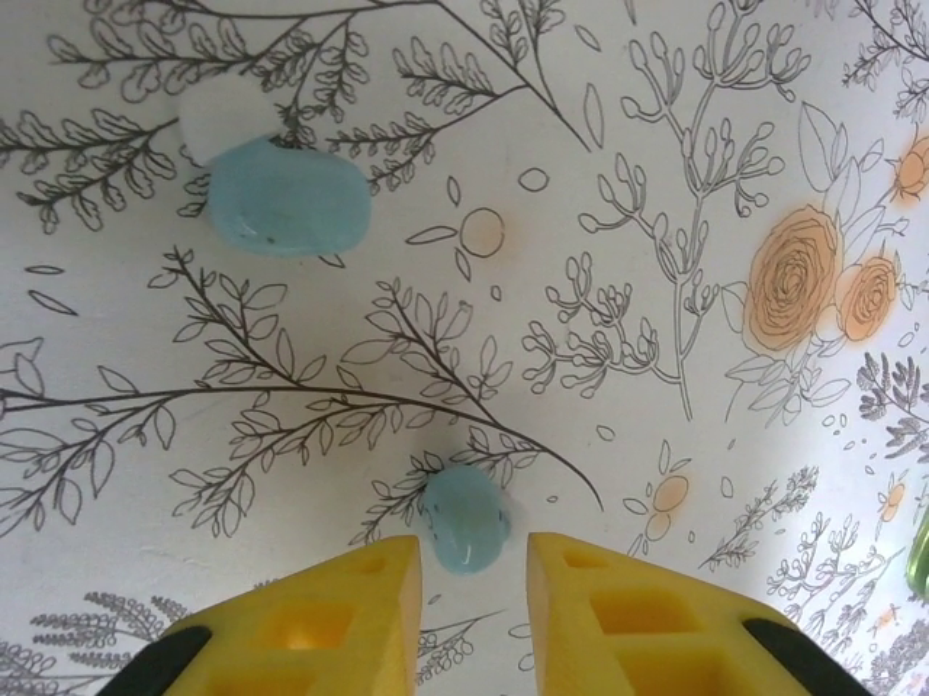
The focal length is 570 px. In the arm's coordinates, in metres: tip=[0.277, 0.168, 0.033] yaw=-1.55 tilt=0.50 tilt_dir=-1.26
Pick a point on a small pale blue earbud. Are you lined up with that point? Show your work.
Small pale blue earbud: at (465, 516)
Going straight down, the gripper lands at: (424, 500)
Gap right in the picture ≈ 0.007 m
Gap up in the picture ≈ -0.003 m
Picture right, in the arm's axes = (cos(yaw), sin(yaw)) = (cos(-1.55), sin(-1.55)) = (0.021, -1.000)
Picture up, in the arm's axes = (-sin(yaw), cos(yaw)) = (1.000, 0.021)
Move = gap right × picture right + gap up × picture up = 0.007 × (0.021, -1.000) + (-0.003) × (1.000, 0.021) = (-0.003, -0.007) m
New position = tip + move = (0.277, 0.168) + (-0.003, -0.007) = (0.274, 0.161) m
Distance to move = √((-0.003)² + (-0.007)²) = 0.008 m
Lined up (within 0.02 m)? 0.008 < 0.02, so yes
